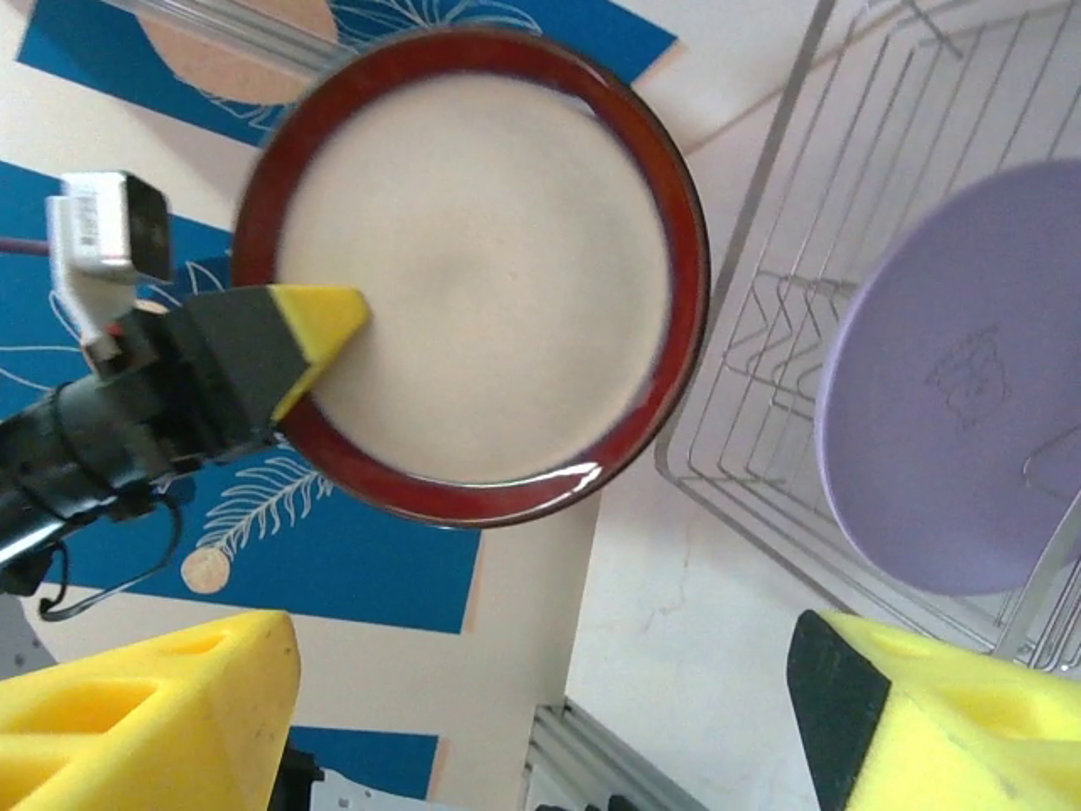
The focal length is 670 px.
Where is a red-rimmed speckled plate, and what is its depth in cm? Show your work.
Position in the image: (470, 176)
Edge pixels: (398, 39), (555, 509)
Apparent size = √((555 - 398)² + (509 - 39)²) = 496 px
Actual size ≈ 19.9 cm
Distance = focal length · actual size / apparent size = 670 · 19.9 / 496 = 26.9 cm
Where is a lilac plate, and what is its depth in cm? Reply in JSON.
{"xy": [988, 362], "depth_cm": 28.6}
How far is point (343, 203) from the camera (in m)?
0.286
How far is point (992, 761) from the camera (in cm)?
5.7
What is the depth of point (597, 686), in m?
0.755
